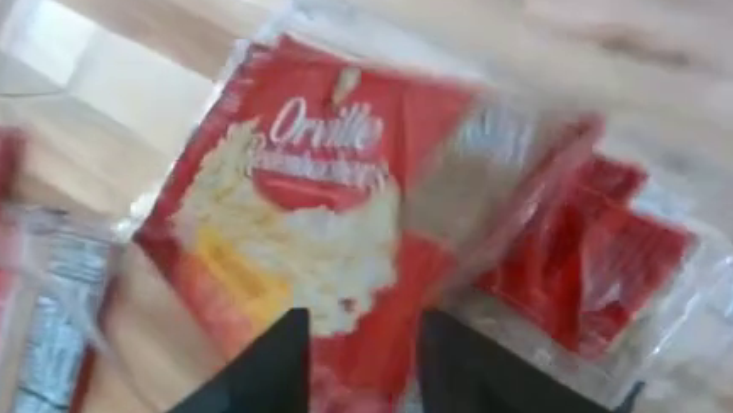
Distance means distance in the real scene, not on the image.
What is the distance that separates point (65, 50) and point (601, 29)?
319 millimetres

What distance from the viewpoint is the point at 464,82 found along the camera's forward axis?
0.231m

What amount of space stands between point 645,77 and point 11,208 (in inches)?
13.51

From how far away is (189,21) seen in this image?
31.4cm

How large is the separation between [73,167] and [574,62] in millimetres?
277

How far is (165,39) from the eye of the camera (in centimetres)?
31.7

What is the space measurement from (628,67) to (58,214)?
301 millimetres

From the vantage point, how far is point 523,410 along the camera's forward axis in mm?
67

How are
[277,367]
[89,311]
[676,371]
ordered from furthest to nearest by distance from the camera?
[89,311] > [676,371] > [277,367]

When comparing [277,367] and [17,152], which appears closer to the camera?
[277,367]

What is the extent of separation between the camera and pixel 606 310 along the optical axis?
180mm

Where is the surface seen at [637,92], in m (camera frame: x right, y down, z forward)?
(0.093, -0.039, 0.204)

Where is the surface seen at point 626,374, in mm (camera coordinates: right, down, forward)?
(81, 53, 178)

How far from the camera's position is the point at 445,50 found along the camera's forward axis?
0.240 metres

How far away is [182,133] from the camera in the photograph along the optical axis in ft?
0.949

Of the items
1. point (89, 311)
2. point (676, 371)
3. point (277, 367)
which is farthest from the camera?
point (89, 311)

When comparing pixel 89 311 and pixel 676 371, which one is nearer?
pixel 676 371

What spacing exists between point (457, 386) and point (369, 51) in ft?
0.651

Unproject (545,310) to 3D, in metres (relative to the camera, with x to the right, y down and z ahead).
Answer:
(0.058, 0.034, 0.185)

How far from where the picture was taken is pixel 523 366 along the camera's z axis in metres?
0.081

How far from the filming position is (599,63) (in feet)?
0.695

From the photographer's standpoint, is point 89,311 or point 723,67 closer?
point 723,67

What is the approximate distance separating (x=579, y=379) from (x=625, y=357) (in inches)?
0.61
